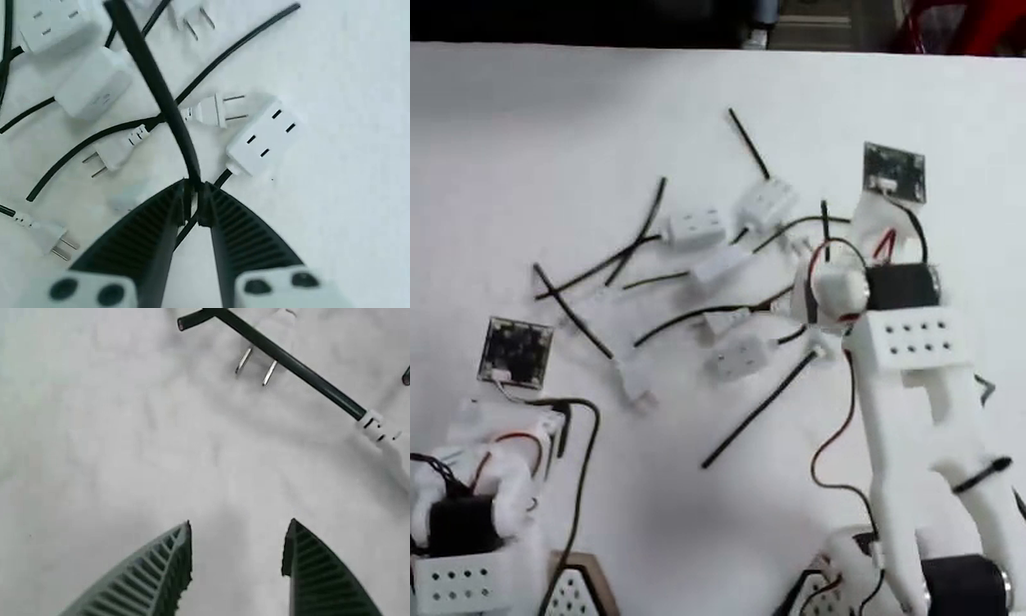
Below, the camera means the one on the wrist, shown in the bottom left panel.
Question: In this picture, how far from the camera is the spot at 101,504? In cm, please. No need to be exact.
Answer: 15cm

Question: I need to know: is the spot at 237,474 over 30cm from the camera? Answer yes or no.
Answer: No

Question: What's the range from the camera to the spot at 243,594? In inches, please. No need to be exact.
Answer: 5in

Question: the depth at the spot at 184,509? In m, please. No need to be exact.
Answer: 0.14m

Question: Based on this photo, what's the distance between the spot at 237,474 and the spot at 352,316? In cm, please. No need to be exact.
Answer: 8cm

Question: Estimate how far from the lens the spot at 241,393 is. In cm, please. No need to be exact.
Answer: 15cm

